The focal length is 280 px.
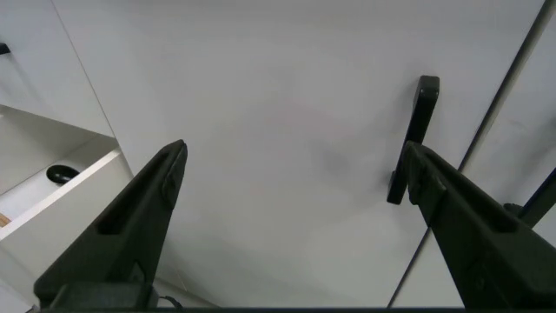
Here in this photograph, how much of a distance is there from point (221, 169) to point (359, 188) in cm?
15.9

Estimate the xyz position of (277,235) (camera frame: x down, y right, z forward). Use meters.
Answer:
(0.099, 0.003, 0.351)

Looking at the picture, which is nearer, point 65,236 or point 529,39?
point 529,39

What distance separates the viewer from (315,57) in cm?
20.1

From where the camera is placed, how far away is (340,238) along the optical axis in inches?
11.82

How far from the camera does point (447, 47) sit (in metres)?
0.16

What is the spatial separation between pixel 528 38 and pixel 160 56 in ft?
0.89

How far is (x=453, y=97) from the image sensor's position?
0.575 ft

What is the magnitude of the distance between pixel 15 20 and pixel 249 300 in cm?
52.8

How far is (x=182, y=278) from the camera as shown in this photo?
64.0cm

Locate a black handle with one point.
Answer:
(415,138)

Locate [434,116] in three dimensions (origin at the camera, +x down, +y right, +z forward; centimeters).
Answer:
(-2.6, 10.6, 18.6)

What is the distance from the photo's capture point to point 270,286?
0.44m

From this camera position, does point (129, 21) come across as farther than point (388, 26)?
Yes

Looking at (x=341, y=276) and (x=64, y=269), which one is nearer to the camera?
(x=64, y=269)

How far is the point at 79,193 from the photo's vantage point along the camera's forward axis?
359mm

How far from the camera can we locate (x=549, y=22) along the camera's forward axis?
0.14m

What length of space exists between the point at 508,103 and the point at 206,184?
0.31 meters
